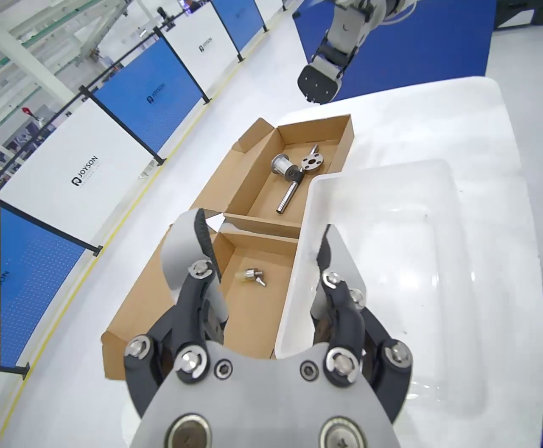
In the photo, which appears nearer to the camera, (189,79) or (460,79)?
(460,79)

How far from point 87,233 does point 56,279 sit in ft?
1.887

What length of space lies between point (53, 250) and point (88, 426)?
5.883 feet

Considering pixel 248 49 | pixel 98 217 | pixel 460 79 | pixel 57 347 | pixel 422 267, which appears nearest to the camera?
pixel 422 267

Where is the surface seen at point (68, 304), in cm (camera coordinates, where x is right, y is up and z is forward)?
(-211.6, -81.0, 206.3)

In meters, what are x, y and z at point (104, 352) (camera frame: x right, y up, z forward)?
(-0.335, -0.258, 0.401)

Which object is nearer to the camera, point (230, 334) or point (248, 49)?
point (230, 334)

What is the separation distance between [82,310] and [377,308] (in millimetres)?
2577

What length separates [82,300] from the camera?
77.13 inches

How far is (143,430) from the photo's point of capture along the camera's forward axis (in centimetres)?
4.6

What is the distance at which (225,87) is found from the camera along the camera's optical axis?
133.53 inches

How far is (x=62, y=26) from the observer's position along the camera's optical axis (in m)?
2.932

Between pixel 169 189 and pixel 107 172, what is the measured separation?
2.754 ft

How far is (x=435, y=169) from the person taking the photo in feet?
0.922

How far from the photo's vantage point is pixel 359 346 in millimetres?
66

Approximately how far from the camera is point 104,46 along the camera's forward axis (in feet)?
10.995

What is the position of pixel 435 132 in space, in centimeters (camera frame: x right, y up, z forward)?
(36.1, 20.6, 40.7)

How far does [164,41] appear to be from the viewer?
262.2cm

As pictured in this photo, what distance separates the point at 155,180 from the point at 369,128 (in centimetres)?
279.4

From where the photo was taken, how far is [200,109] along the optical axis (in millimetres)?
3231

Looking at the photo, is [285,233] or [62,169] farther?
[62,169]

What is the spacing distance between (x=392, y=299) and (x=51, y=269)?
3055 millimetres

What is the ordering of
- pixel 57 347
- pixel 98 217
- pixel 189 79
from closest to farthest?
pixel 57 347
pixel 98 217
pixel 189 79
